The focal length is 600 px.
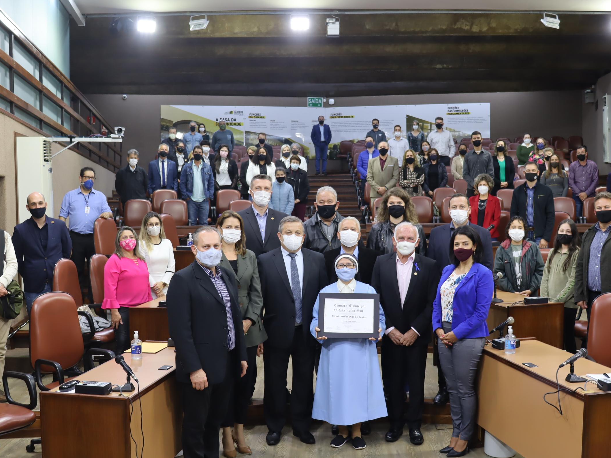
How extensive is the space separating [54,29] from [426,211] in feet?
20.6

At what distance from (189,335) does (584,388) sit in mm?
2050

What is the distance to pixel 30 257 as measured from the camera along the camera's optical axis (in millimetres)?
5262

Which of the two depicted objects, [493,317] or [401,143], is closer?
[493,317]

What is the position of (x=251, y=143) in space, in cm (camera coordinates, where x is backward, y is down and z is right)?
(-1414, -200, -125)

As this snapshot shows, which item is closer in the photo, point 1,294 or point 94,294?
point 1,294

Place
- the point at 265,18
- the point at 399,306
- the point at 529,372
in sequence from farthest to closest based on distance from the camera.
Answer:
1. the point at 265,18
2. the point at 399,306
3. the point at 529,372

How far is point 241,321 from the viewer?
141 inches

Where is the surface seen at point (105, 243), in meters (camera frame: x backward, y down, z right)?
(-6.63, 0.16, -2.18)

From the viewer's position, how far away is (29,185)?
6.44 meters

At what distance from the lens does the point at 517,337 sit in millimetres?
4505

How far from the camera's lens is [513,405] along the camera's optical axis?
11.3ft

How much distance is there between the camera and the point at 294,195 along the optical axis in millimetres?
8467

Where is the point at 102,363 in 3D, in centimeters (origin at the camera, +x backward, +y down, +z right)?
(-496, 110, -166)

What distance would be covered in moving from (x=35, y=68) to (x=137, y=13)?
7.55 feet

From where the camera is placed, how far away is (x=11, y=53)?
23.0 ft

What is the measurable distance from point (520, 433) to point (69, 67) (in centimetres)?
1033

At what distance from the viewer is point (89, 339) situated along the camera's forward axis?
192 inches

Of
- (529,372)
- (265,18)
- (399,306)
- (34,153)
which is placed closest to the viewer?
(529,372)

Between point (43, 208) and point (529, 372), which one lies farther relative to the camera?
point (43, 208)

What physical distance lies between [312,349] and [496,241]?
11.5 feet

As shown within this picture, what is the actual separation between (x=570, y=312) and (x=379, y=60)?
9268 mm

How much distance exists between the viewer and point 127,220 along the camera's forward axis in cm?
810
